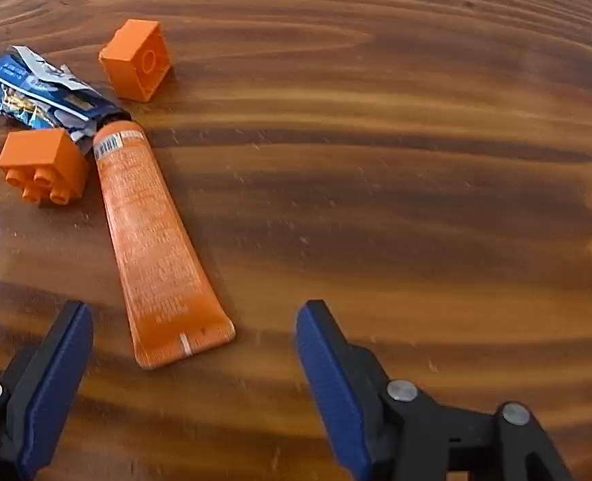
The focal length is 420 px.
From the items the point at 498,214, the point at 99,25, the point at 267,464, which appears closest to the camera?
the point at 267,464

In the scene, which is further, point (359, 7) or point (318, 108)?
point (359, 7)

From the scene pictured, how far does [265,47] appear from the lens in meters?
0.215

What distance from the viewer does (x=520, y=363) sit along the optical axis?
0.152 metres

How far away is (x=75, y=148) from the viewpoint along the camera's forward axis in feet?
0.531

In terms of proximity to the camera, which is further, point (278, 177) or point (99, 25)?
point (99, 25)

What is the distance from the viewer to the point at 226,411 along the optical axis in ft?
0.466

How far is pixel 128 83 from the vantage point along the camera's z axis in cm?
18.5

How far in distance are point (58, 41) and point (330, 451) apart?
278 mm

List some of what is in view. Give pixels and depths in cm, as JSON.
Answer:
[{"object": "desk", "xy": [406, 76], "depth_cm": 20.9}]

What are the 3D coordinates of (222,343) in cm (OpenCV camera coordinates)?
(-2.6, 3.9, 15.2)

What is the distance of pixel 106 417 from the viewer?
13.7 cm

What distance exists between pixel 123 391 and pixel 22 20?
0.279 metres

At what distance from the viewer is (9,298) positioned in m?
0.152

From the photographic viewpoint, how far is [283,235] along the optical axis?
0.560ft

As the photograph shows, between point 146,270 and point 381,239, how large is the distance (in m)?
0.094

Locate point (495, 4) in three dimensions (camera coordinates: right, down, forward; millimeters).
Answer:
(156, -160, 245)

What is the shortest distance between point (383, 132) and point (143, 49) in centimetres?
12.2
